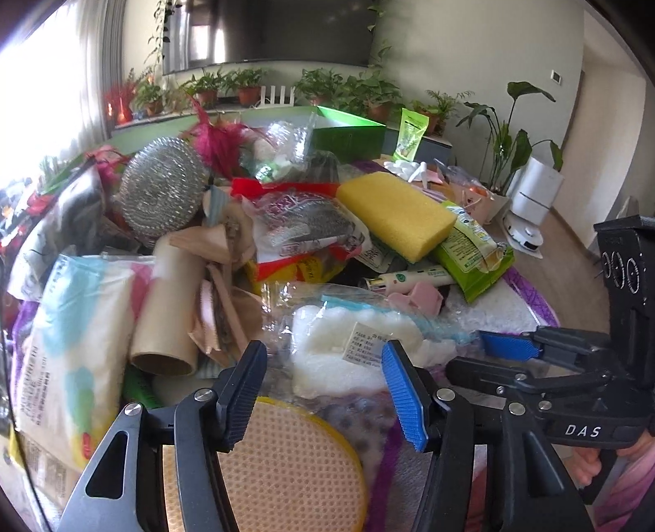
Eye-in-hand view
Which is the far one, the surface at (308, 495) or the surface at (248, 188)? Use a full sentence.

Between the surface at (308, 495) and the surface at (248, 188), the greater distance from the camera belongs to the surface at (248, 188).

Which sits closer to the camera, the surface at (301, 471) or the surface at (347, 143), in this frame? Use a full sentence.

Out of the surface at (301, 471) and the surface at (347, 143), closest to the camera is the surface at (301, 471).

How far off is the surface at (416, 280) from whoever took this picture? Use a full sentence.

The camera sees the surface at (416, 280) at a depth of 201 mm.

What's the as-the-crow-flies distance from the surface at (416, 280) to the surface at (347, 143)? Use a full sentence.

The surface at (416, 280) and the surface at (347, 143) are 279 mm apart.

